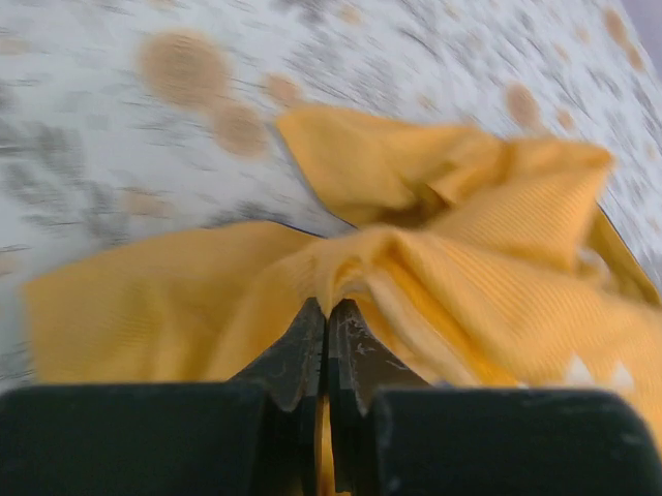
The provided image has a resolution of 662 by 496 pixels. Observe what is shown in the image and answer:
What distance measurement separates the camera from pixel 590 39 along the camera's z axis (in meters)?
0.436

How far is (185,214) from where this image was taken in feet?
0.750

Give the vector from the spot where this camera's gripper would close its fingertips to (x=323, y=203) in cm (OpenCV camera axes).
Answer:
(-0.4, -4.5, 11.3)

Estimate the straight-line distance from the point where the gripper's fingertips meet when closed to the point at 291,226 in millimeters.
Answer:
105

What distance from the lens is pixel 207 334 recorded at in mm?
207

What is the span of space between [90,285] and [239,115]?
12.0 cm

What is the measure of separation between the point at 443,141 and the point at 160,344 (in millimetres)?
192

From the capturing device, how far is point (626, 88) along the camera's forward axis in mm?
450

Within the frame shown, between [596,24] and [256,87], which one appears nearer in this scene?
[256,87]

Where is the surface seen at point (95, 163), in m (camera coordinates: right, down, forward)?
(-0.114, -0.041, 0.215)

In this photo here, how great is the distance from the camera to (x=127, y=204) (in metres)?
0.218

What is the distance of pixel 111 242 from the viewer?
0.211 metres

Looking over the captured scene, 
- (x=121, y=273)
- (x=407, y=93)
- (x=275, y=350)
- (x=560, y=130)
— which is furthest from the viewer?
(x=560, y=130)

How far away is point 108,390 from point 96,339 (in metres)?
0.185

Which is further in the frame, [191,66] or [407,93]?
[407,93]

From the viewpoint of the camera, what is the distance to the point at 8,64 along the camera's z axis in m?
0.208

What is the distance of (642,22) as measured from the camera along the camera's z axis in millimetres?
474

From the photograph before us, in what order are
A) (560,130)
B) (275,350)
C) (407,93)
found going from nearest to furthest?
(275,350) < (407,93) < (560,130)

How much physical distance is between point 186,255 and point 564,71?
38.0 centimetres

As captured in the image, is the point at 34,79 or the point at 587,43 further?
the point at 587,43

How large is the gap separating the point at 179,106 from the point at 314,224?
0.097m

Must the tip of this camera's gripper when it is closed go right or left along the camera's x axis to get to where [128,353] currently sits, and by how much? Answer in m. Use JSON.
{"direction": "left", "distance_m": 0.089}

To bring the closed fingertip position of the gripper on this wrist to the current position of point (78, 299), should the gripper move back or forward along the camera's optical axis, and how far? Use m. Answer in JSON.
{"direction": "forward", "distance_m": 0.045}

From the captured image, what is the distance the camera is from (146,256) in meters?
0.209

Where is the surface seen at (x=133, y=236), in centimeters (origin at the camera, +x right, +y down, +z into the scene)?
(-9.6, -0.6, 21.6)

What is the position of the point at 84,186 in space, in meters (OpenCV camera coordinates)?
(-0.118, -0.029, 0.211)

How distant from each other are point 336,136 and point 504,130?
0.544 feet
